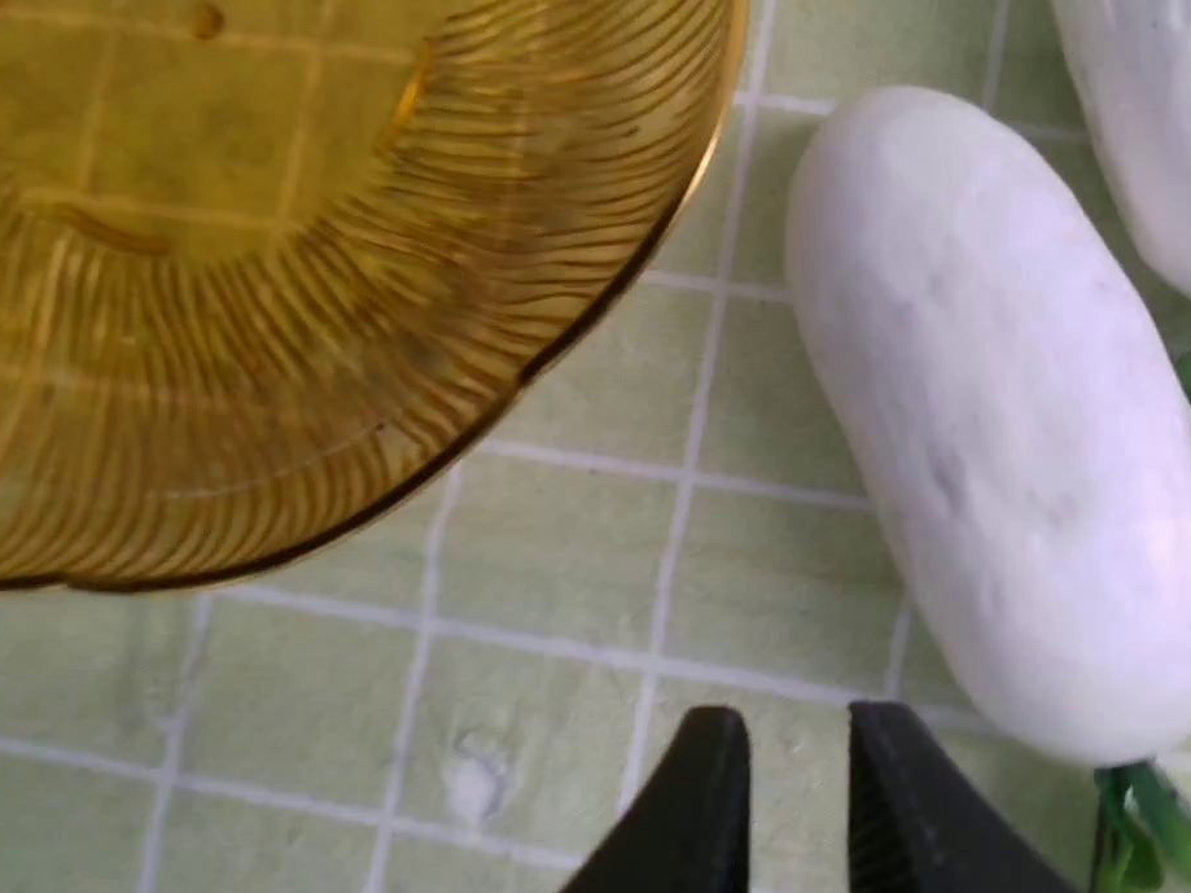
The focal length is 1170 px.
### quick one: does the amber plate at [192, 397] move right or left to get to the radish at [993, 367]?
right

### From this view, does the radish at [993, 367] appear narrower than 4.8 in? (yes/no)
yes

